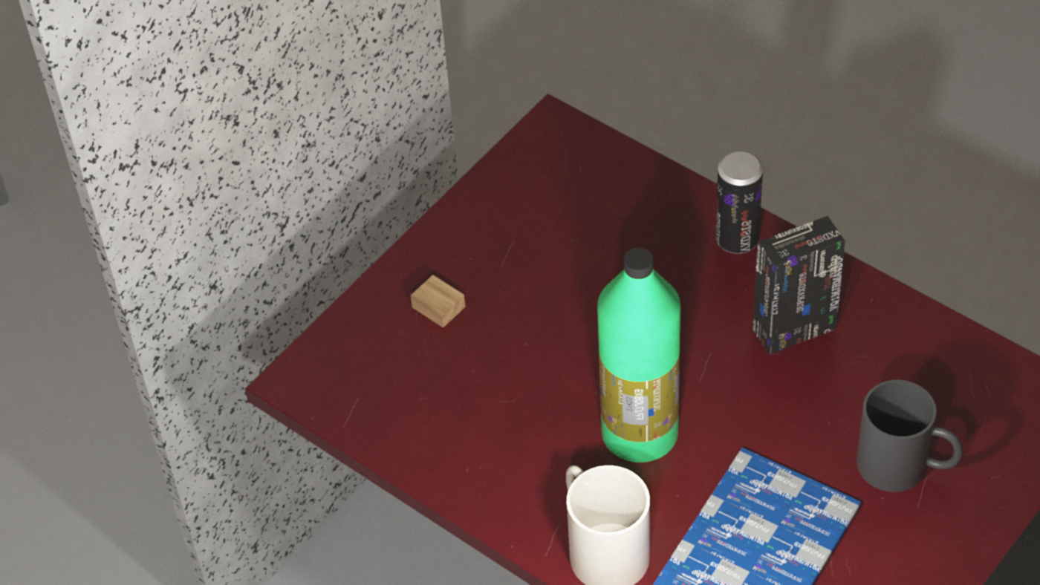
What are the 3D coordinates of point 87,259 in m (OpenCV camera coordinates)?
(-0.722, -0.055, 3.749)

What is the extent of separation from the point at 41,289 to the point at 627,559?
1623mm

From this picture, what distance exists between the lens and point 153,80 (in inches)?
99.36

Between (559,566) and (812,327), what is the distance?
0.43 m

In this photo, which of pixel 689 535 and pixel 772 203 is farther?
pixel 772 203

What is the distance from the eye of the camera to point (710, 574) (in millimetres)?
2439

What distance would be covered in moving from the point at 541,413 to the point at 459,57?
1519 mm

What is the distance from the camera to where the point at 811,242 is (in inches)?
99.26

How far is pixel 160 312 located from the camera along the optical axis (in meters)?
2.76

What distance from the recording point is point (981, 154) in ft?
12.47

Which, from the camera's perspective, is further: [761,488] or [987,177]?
[987,177]

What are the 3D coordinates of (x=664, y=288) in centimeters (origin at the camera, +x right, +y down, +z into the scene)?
(15.2, -0.4, 236.3)

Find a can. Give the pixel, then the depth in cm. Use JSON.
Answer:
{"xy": [738, 202], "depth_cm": 264.9}

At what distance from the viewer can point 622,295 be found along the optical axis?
2351 mm

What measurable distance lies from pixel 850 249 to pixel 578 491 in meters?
1.39

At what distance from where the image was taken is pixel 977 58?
394.0 centimetres

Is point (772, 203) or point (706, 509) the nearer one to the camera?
point (706, 509)

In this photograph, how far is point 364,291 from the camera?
2.72m

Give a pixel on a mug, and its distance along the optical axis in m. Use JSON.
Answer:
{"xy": [608, 512], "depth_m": 2.474}
